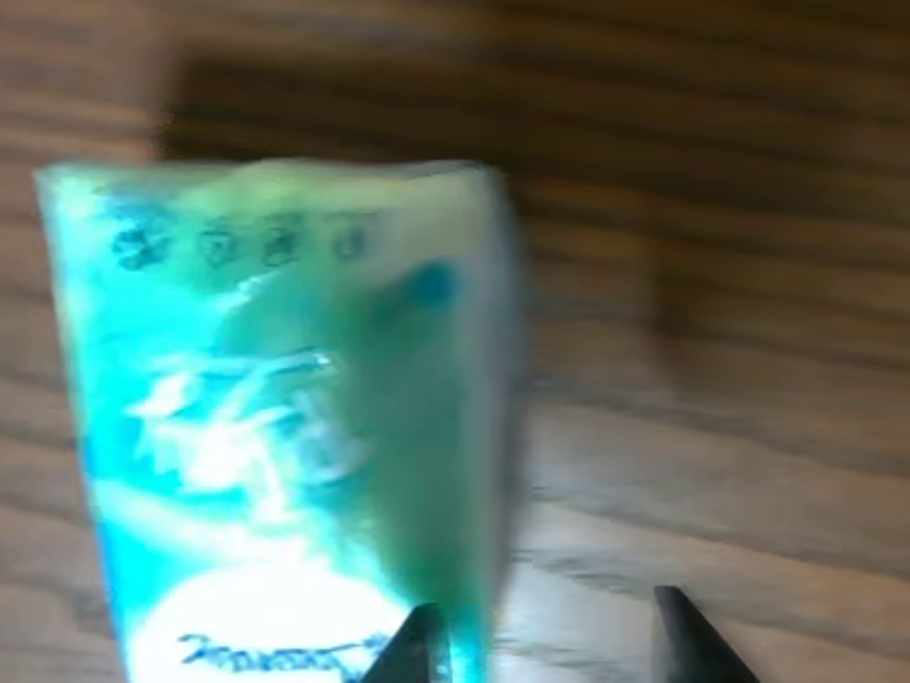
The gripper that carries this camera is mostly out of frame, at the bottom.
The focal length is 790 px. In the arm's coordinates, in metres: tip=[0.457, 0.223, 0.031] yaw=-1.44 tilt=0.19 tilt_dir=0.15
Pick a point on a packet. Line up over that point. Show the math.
Packet: at (281, 291)
Where the gripper would land: (526, 532)
Offset right in the picture: about -0.028 m
Offset up in the picture: about 0.044 m
Picture right, in the arm's axes = (cos(yaw), sin(yaw)) = (cos(-1.44), sin(-1.44)) = (0.130, -0.991)
Picture up, in the arm's axes = (-sin(yaw), cos(yaw)) = (0.991, 0.130)
Move = offset right * picture right + offset up * picture up = -0.028 * (0.130, -0.991) + 0.044 * (0.991, 0.130) = (0.040, 0.033) m
New position = tip + move = (0.457, 0.223) + (0.040, 0.033) = (0.497, 0.256) m
Distance to move = sqrt(0.040^2 + 0.033^2) = 0.052 m
Already lined up (within 0.02 m)? 0.052 >= 0.02, so no
